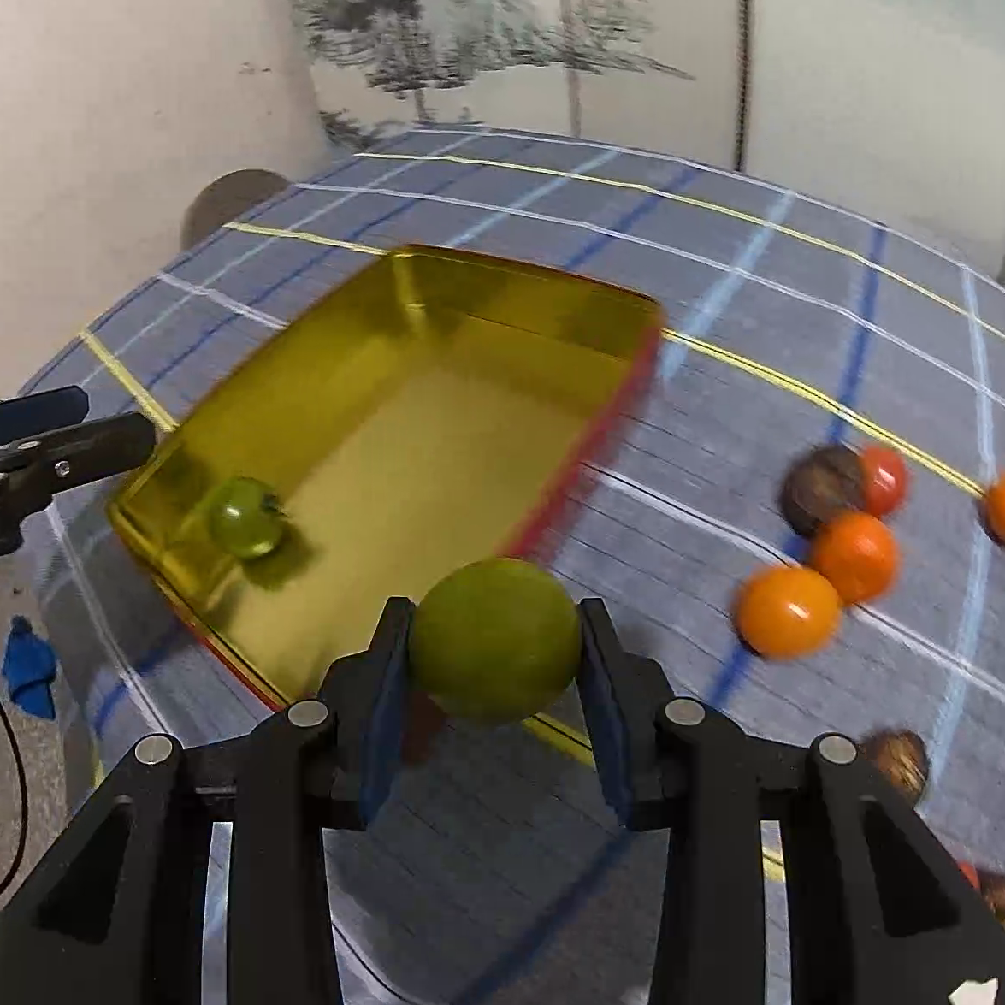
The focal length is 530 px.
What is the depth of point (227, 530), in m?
0.208
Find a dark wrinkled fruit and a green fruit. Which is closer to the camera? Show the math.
Dark wrinkled fruit: pixel (821, 486), depth ≈ 18.9 cm
Green fruit: pixel (498, 629), depth ≈ 10.1 cm
Compare the depths: 10.1 < 18.9
Answer: green fruit
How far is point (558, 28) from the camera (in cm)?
84.2
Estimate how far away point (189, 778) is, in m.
0.062
